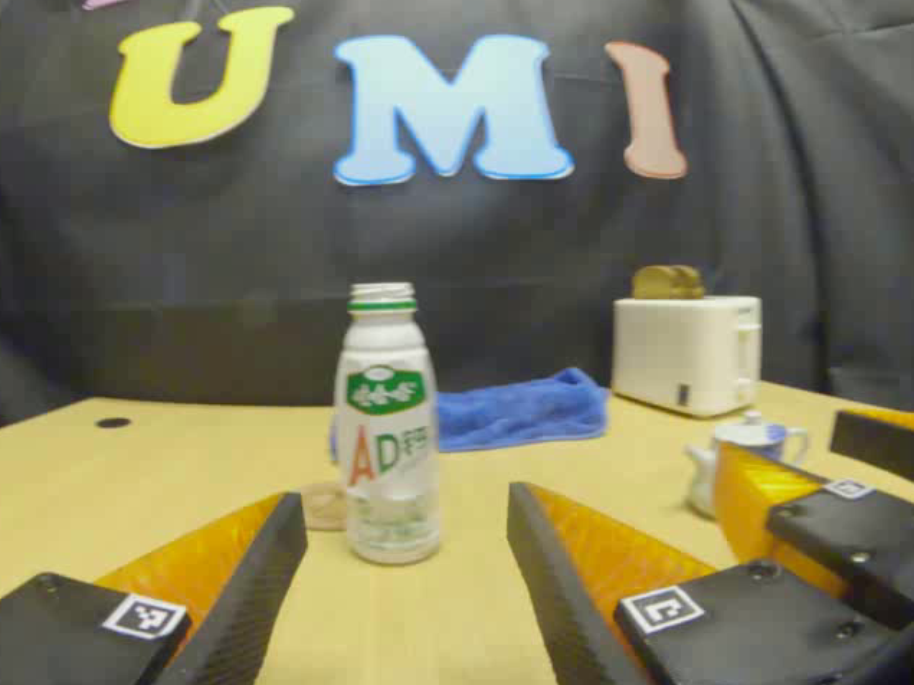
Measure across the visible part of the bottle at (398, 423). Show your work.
Real size ≈ 6.3 cm
Endpoints: (332, 425), (436, 422)
Size in the image = √((436 − 332)² + (425 − 422)²) = 104 px
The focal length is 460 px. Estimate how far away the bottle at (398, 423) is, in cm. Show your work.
Depth = focal length × real size / size in the image = 460 × 6.3 / 104 = 27.9 cm
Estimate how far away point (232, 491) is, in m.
0.385
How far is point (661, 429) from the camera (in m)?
0.466
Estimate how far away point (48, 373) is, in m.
0.698
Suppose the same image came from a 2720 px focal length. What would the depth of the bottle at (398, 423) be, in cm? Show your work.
Depth = focal length × real size / size in the image = 2720 × 6.3 / 104 = 164.8 cm
